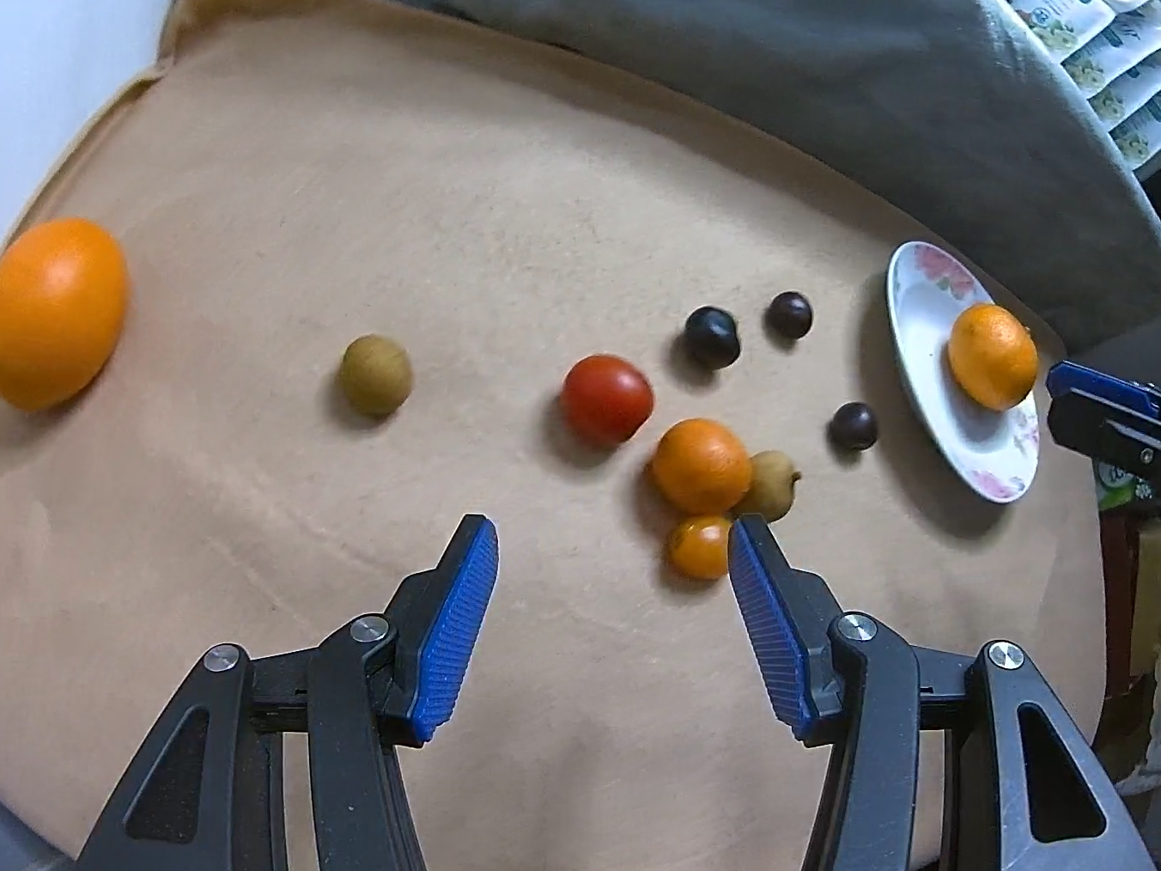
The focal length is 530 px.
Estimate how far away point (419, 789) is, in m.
0.126
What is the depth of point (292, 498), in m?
0.150
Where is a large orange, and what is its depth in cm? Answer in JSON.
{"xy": [702, 468], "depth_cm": 18.1}
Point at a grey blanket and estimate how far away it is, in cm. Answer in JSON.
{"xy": [811, 6], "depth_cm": 21.0}
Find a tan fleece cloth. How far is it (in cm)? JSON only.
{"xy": [330, 165], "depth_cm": 20.0}
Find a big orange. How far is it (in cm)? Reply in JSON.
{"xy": [993, 356], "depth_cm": 26.1}
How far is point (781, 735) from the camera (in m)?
0.175
